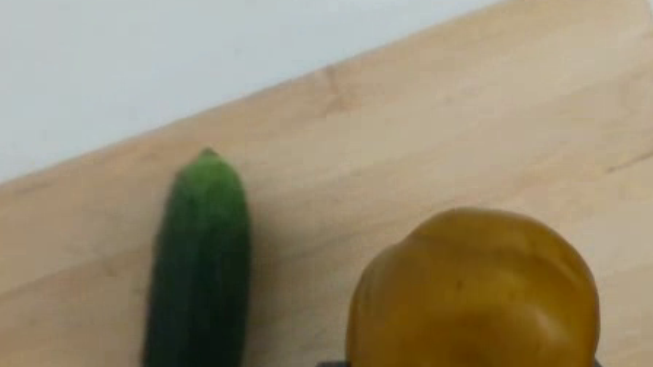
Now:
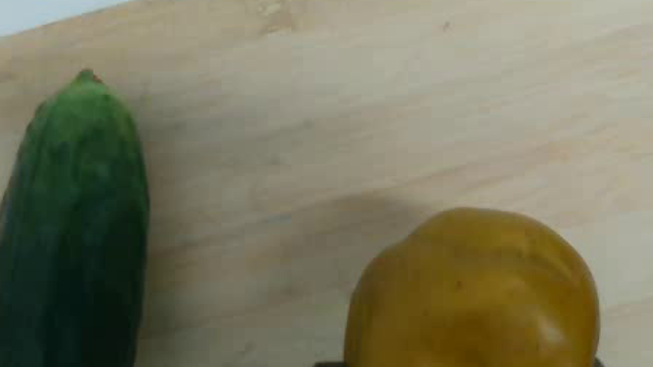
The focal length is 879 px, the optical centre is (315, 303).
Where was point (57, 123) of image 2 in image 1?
[190, 181]
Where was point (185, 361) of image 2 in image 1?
[280, 343]
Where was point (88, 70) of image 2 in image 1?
[208, 147]
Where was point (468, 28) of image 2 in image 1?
[465, 99]
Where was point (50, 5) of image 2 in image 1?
[179, 107]
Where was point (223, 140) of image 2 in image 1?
[300, 188]
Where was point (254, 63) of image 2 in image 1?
[318, 134]
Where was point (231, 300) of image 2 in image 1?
[310, 298]
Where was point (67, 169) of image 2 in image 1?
[198, 211]
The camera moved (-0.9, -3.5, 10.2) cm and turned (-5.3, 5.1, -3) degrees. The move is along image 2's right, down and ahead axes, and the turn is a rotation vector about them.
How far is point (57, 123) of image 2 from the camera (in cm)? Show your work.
Match in image 1: (190, 181)
Lens distortion: small
With the camera's turn undone = (190, 181) rotated by (5.3, -5.1, 3) degrees = (115, 85)
Shift in x = 115 - 57 = 58 px
Pixels from centre = 115 - 315 = -200 px
Depth = (focal length * move right - pixels from centre * move ahead) / shift = (879 * (-0.9) - (-200) * 10.2) / 58 = (-791.1 - (-2040)) / 58 = 1248.9 / 58 = 21.5 cm
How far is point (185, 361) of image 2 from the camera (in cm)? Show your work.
Match in image 1: (280, 343)
Lens distortion: small
With the camera's turn undone = (280, 343) rotated by (5.3, -5.1, 3) degrees = (201, 258)
Shift in y = 258 - 361 = -103 px
Pixels from centre = 258 - 303 = -45 px
Depth = (focal length * move down - pixels from centre * move ahead) / shift = (879 * (-3.5) - (-45) * 10.2) / (-103) = (-3076.5 - (-459)) / (-103) = -2617.5 / (-103) = 25.4 cm
